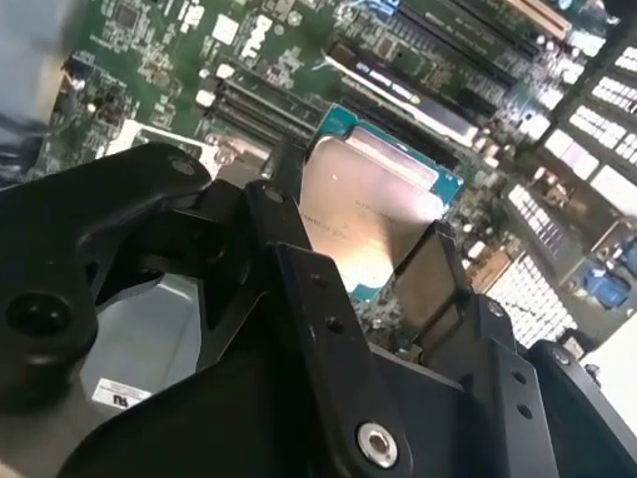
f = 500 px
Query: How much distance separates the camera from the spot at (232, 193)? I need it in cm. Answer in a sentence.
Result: Looking through the camera, the spot at (232, 193) is about 11.5 cm away.
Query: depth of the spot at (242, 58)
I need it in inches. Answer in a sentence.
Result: Relative to the camera, the spot at (242, 58) sits at a depth of 11.9 in.
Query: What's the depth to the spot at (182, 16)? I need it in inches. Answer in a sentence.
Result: Along the camera's viewing axis, the spot at (182, 16) is 11.4 in out.
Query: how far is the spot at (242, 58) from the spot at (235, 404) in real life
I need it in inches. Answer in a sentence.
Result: From the spot at (235, 404) to the spot at (242, 58) it is 10.6 in.
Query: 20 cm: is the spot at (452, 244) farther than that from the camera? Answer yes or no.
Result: no
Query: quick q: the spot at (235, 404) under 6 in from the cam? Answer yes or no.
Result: yes
